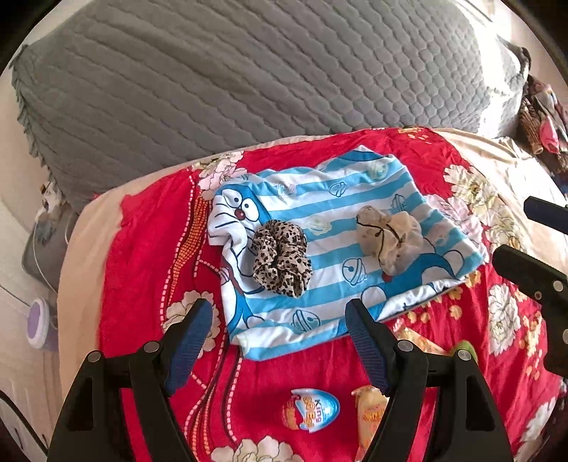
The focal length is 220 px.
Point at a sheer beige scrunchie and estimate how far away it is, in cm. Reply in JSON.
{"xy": [389, 240], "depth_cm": 25.1}
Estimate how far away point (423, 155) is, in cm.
37.9
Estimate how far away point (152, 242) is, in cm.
32.0
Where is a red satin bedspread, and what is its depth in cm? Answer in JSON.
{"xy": [142, 249], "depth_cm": 31.3}
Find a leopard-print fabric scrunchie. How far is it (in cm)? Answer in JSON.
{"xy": [280, 261], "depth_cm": 26.7}
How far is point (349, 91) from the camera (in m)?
0.435
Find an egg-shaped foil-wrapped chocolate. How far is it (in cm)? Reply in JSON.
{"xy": [311, 409], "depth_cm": 17.2}
